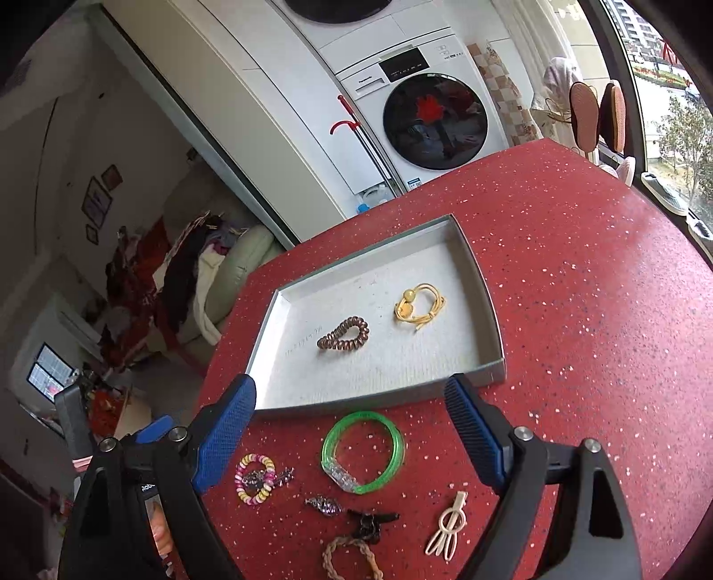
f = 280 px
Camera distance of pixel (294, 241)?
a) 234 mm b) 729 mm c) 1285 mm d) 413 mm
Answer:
c
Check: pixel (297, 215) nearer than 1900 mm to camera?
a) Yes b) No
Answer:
a
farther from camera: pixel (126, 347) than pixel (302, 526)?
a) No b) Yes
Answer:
b
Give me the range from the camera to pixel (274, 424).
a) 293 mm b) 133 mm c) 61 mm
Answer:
a
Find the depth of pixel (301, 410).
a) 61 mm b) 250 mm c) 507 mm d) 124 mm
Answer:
b
